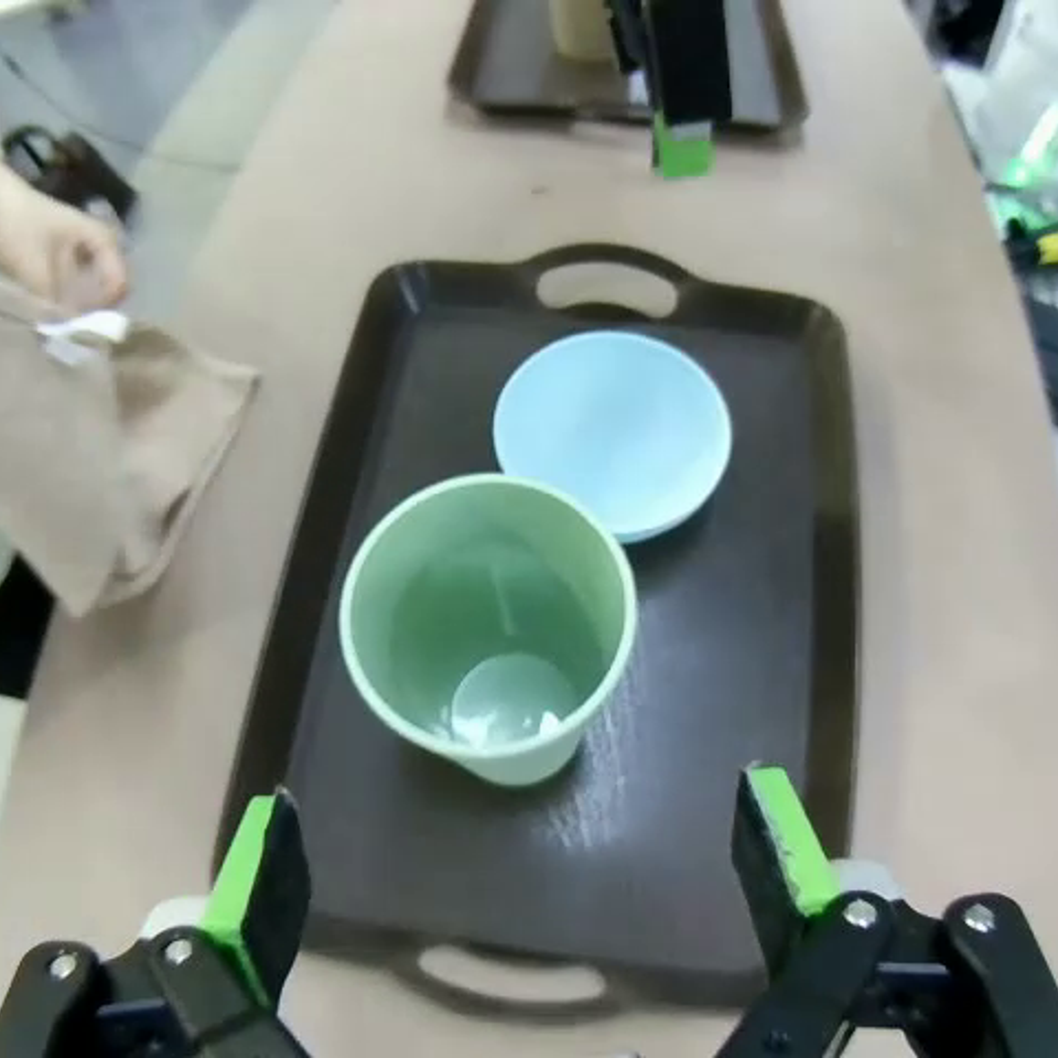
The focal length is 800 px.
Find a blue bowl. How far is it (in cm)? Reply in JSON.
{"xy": [613, 430], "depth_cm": 37.8}
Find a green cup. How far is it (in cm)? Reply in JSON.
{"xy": [488, 631], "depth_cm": 35.2}
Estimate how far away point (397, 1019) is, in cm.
32.6
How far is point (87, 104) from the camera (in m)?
2.221
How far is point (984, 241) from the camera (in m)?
0.481
